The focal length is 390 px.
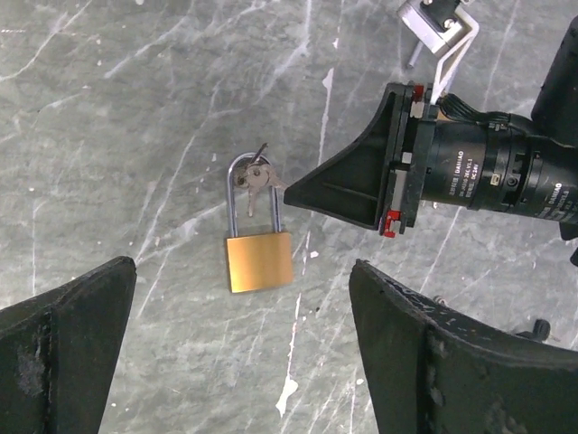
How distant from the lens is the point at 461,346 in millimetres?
72

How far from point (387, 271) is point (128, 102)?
0.293 m

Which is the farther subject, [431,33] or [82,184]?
[82,184]

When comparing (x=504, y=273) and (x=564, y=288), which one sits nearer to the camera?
(x=504, y=273)

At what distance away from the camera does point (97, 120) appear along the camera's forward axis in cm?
28.0

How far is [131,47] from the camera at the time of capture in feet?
0.951

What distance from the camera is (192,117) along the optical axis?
0.313 meters

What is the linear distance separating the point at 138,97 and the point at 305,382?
0.293 m

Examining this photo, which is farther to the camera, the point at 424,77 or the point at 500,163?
the point at 424,77

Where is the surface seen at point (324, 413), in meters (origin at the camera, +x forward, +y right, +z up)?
(0.380, 0.034, -0.191)

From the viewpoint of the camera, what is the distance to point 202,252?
320 millimetres

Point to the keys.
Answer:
[256,174]

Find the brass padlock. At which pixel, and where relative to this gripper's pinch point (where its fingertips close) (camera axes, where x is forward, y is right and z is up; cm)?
[260,260], offset (17.8, -0.6, -1.8)

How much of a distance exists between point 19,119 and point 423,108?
26.9cm

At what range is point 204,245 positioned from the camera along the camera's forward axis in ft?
1.053

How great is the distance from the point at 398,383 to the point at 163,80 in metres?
0.282

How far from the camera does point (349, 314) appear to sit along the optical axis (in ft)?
1.281

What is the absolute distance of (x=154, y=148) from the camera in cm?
30.0

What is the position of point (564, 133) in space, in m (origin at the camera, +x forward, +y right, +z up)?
(0.228, 0.152, 0.046)
